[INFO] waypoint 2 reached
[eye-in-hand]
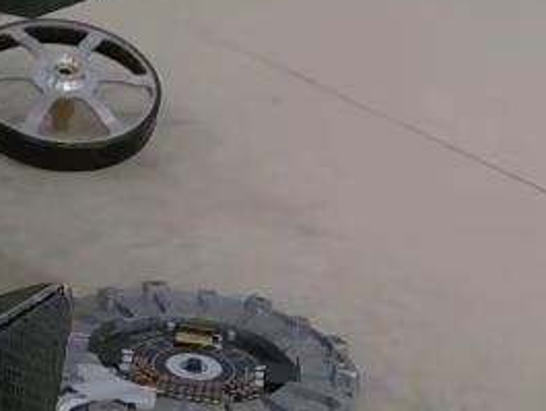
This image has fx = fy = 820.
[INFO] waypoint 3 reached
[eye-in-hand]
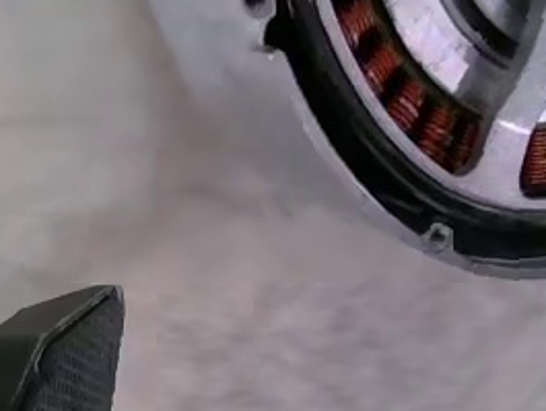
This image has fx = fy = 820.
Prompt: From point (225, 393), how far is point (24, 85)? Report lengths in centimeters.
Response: 5.8 cm

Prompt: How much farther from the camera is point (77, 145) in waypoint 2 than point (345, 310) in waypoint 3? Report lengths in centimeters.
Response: 17.9 cm

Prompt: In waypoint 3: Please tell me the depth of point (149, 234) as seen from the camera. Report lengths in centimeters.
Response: 11.1 cm

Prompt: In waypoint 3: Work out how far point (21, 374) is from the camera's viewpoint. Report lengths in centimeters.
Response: 7.4 cm

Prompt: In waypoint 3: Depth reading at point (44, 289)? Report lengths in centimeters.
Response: 10.7 cm

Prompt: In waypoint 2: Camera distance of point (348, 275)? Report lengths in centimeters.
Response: 28.9 cm

